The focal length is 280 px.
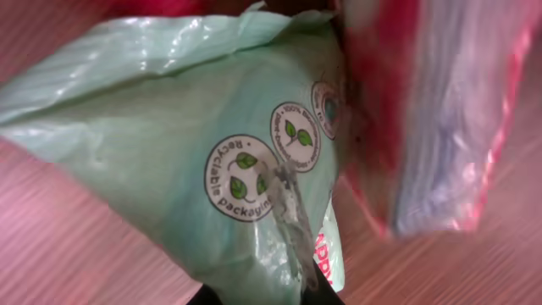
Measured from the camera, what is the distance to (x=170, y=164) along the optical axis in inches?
2.75

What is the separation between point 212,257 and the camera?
0.06 meters

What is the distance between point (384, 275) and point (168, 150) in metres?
0.14

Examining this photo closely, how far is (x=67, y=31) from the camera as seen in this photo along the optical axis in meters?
0.08

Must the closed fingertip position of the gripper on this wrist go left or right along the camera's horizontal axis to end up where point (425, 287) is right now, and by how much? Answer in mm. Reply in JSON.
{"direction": "right", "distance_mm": 98}

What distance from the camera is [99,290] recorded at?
112 mm

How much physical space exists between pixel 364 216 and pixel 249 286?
3.54 inches

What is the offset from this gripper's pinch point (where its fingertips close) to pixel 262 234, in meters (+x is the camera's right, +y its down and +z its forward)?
(-0.001, -0.015, -0.029)

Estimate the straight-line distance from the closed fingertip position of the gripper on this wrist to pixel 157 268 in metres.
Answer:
0.05

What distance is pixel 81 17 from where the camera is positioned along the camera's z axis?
0.08 meters

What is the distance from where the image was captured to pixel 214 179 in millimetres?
68

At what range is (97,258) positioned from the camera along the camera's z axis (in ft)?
0.35

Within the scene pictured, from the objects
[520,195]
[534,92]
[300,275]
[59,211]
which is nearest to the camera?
[300,275]

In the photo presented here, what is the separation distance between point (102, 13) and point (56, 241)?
0.08 meters

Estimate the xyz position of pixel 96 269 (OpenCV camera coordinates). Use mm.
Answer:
(-68, 47, 108)

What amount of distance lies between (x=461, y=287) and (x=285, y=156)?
18.3cm

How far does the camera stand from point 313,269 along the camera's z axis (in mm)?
68

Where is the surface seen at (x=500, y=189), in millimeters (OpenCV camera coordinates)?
(133, 22, 156)

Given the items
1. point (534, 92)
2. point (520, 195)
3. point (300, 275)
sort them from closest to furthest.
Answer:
point (300, 275) < point (534, 92) < point (520, 195)

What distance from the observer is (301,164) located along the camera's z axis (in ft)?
0.27

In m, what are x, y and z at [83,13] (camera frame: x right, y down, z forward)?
(-0.055, -0.041, 0.080)

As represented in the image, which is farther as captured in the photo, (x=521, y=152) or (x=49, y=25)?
(x=521, y=152)

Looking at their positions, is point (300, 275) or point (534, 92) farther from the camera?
point (534, 92)

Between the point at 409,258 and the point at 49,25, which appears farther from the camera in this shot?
the point at 409,258

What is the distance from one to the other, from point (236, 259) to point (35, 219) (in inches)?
3.22

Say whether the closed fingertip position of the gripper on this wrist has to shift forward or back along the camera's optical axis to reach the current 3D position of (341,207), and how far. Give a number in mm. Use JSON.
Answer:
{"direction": "forward", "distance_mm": 35}

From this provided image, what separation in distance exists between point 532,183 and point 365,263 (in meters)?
0.11
